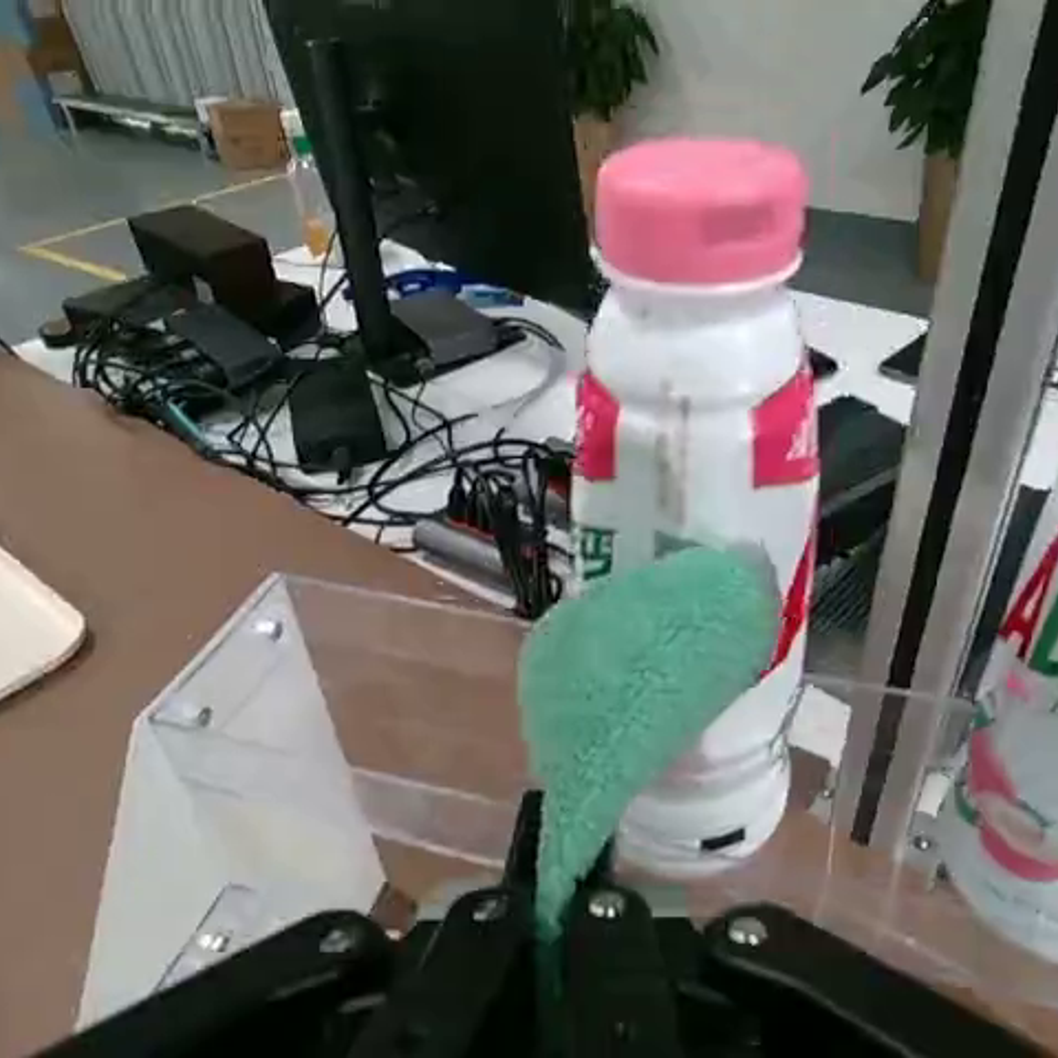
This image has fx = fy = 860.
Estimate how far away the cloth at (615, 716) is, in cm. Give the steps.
True span ≈ 3.5 cm
Opposite edges: (524, 645), (673, 761)
Span in the image = sqrt((673 - 524)^2 + (761 - 645)^2) = 189 px
Distance = focal length * true span / span in the image = 860 * 3.5 / 189 = 15.9 cm
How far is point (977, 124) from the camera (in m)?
0.251
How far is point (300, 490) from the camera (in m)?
0.763
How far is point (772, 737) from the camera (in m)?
0.223
